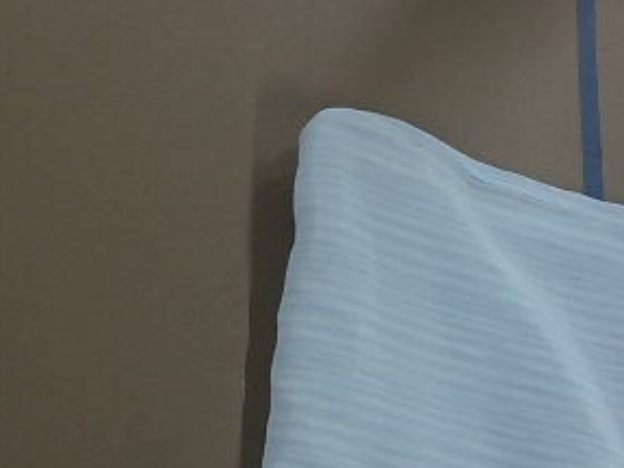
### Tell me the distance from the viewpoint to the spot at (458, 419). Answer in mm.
It's 376 millimetres away.

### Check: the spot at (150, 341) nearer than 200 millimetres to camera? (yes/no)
no

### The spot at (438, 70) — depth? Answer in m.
It's about 0.426 metres away.

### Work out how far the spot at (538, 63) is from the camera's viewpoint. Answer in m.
The spot at (538, 63) sits about 0.447 metres away.

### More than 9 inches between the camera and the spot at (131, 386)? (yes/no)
yes

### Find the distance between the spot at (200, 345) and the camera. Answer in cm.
Roughly 34.7 centimetres from the viewpoint.

